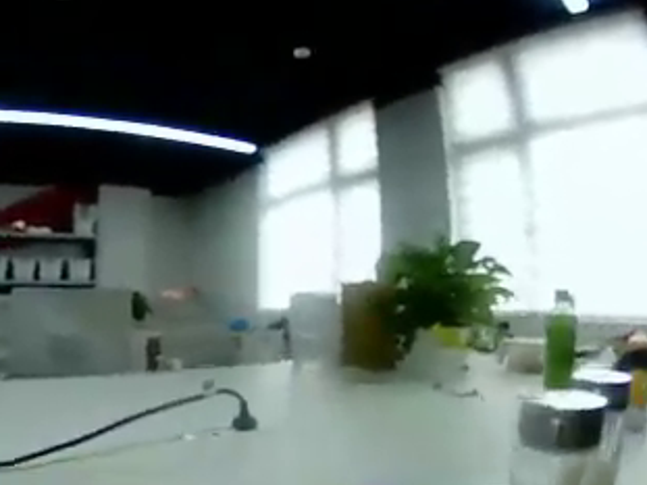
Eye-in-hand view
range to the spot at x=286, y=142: 4.5 meters
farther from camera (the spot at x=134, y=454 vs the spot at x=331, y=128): The spot at x=331, y=128
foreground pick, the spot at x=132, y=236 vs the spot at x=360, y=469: The spot at x=360, y=469
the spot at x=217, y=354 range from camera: 2.4 meters
